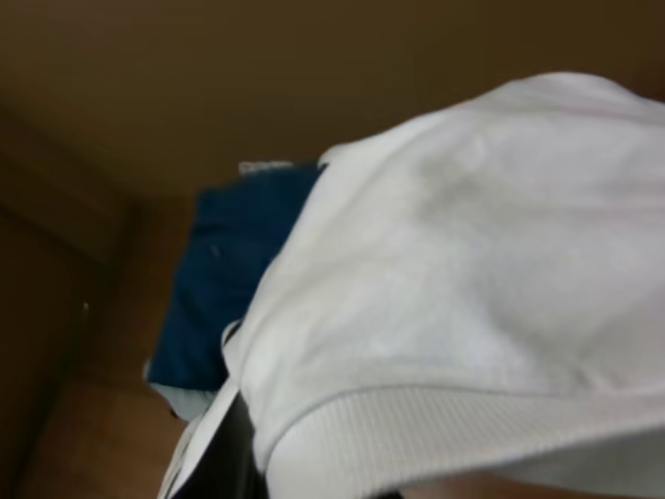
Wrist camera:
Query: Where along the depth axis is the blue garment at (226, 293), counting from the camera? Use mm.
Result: The blue garment at (226, 293) sits about 386 mm away.
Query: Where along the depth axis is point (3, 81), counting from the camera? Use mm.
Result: Point (3, 81) sits about 469 mm away.
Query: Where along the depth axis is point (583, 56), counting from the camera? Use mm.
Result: Point (583, 56) sits about 297 mm away.
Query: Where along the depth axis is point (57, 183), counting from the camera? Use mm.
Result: Point (57, 183) sits about 590 mm away.
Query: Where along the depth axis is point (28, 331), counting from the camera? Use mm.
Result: Point (28, 331) sits about 566 mm away.
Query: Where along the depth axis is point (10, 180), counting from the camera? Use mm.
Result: Point (10, 180) sits about 536 mm away.
